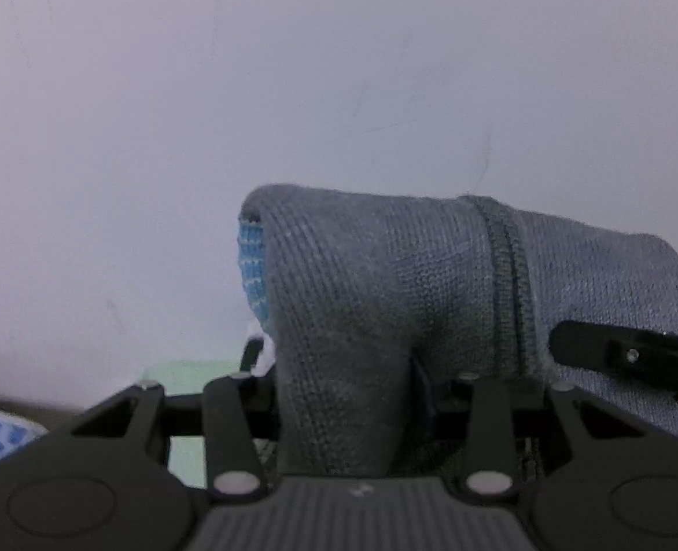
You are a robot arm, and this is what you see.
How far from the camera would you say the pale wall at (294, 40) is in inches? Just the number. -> 9.3
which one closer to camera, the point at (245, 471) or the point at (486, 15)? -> point at (245, 471)
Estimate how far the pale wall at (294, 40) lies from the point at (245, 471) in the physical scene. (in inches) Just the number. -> 9.7
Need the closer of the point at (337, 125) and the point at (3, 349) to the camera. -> point at (337, 125)
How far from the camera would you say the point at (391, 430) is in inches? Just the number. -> 4.5
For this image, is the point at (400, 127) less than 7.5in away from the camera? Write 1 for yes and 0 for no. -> 0
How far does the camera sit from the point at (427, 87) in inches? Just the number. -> 10.5
